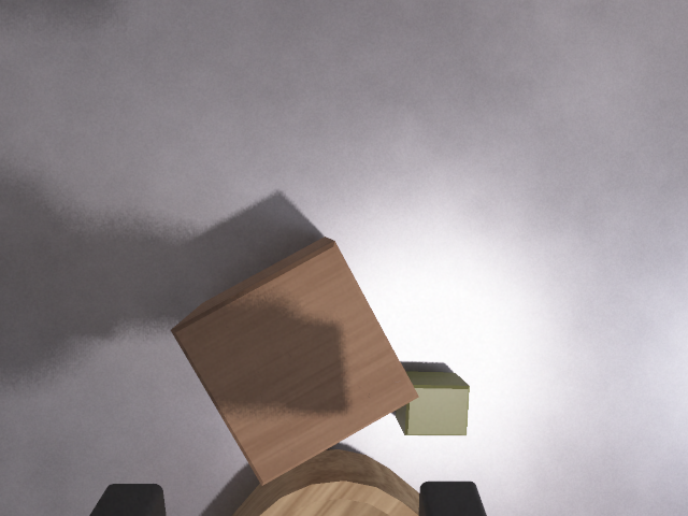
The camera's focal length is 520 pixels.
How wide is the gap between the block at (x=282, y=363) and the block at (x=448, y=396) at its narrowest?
~0.8 cm
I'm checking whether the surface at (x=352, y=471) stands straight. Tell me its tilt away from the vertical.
~0 deg
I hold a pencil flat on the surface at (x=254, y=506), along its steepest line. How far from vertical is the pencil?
~0 deg
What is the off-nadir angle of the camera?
~7 deg
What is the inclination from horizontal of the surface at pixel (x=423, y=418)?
~0 deg
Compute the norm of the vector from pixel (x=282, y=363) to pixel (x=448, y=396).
~7.2 cm
